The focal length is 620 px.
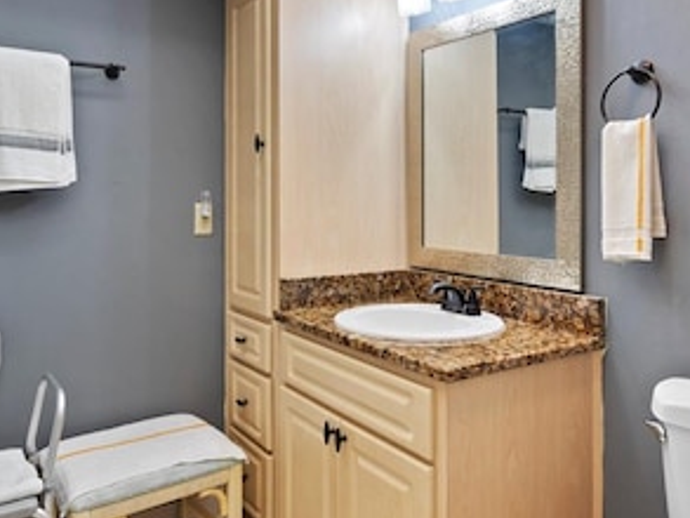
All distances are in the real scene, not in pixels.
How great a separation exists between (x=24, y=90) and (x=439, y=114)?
4.48 feet

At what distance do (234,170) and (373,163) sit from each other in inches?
20.8

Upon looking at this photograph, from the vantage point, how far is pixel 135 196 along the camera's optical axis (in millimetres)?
2170

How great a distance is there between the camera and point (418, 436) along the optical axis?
4.91 feet

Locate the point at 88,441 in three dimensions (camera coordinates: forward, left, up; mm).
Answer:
(1989, 817, -565)

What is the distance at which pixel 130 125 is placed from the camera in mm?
2131

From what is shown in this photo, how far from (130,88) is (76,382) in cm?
104

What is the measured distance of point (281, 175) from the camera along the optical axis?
2.05m

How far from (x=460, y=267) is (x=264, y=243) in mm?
673

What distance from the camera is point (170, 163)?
7.34ft

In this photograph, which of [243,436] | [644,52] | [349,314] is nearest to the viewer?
[644,52]

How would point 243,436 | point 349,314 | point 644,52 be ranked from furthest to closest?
point 243,436
point 349,314
point 644,52

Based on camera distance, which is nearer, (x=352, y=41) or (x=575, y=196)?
(x=575, y=196)

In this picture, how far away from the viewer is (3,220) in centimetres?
194

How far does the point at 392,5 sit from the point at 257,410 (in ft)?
5.05

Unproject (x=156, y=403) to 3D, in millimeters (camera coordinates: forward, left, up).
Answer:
(2284, 691, -513)

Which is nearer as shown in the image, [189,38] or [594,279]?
[594,279]

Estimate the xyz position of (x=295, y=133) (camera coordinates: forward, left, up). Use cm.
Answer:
(205, 17, 44)

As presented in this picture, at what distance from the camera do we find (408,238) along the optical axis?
7.64 feet

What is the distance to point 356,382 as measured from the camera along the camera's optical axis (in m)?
1.70

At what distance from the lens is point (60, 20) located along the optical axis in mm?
1965

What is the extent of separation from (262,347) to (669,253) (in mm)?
1289

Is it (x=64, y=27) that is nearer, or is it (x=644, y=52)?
(x=644, y=52)
